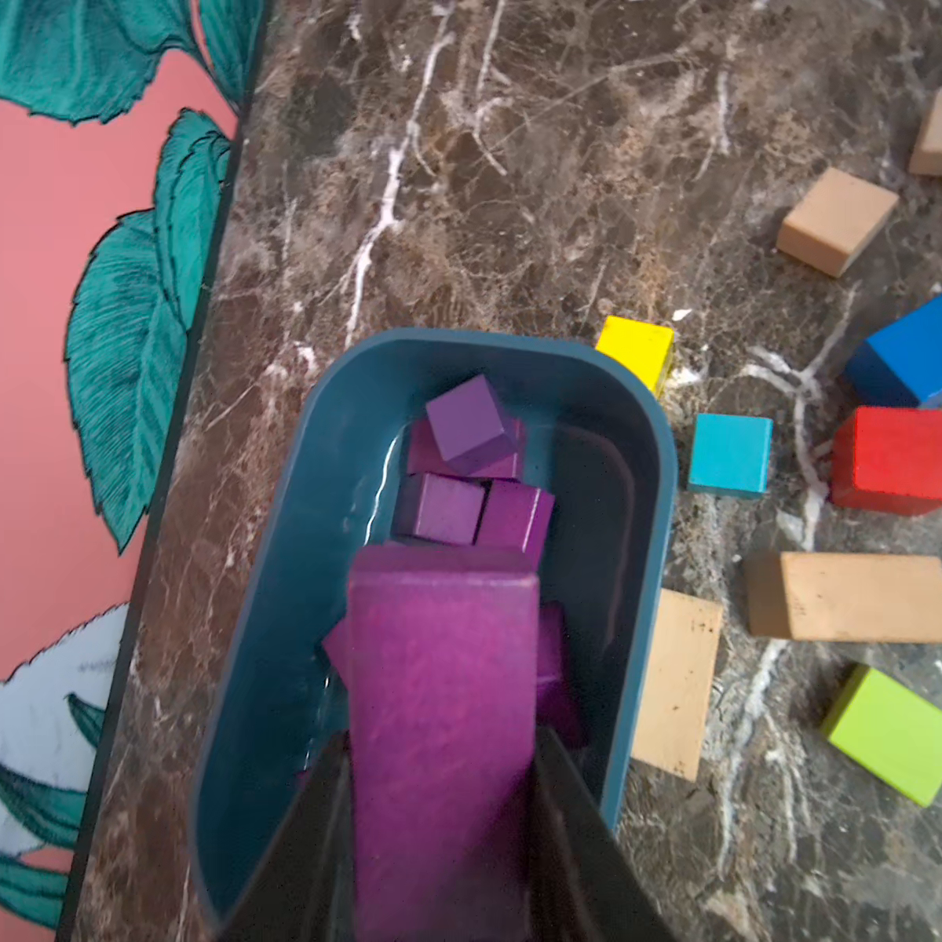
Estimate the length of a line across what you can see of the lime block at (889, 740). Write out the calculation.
Physical span ≈ 2.9 cm
Endpoints: (869, 772), (918, 696)
Span in the image = √((918 − 869)² + (772 − 696)²) = 90 px
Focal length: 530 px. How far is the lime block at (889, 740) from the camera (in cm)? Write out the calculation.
Depth = focal length × physical span / span in the image = 530 × 2.9 / 90 = 17.1 cm
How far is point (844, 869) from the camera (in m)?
0.187
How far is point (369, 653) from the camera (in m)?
0.084
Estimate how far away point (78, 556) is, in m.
0.354
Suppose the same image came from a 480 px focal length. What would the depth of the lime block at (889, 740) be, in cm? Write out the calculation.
Depth = focal length × physical span / span in the image = 480 × 2.9 / 90 = 15.5 cm
